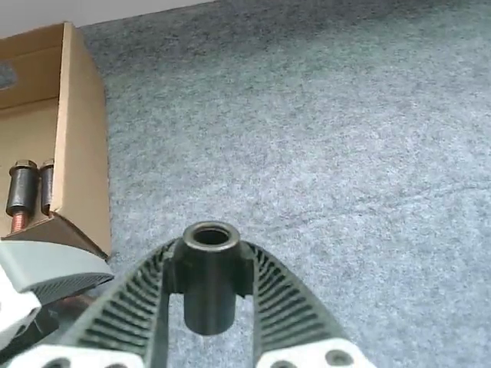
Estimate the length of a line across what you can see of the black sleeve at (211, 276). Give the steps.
True span ≈ 3.8 cm
Edges: (211, 221), (213, 334)
Span in pixels = √((213 − 211)² + (334 − 221)²) = 113 px
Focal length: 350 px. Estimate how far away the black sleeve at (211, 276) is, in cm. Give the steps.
Distance = focal length × true span / span in pixels = 350 × 3.8 / 113 = 11.8 cm
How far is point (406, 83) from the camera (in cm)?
29.7
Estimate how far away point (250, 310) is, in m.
0.205
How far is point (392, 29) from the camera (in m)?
0.340
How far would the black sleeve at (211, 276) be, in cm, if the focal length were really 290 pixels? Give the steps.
Distance = focal length × true span / span in pixels = 290 × 3.8 / 113 = 9.8 cm
